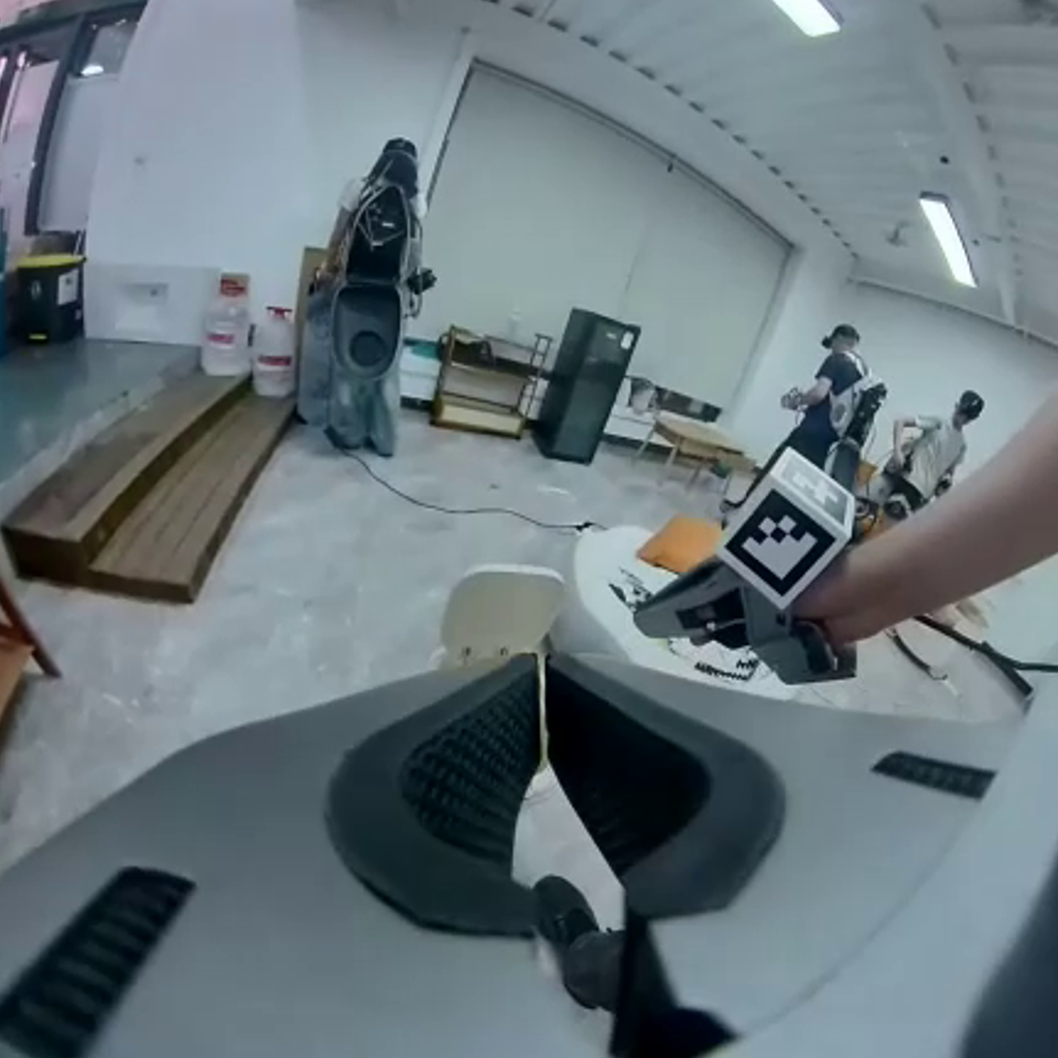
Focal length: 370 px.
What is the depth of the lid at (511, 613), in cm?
61.4
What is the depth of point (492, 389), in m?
2.811
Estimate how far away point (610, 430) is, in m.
3.393
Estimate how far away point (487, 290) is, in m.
2.607
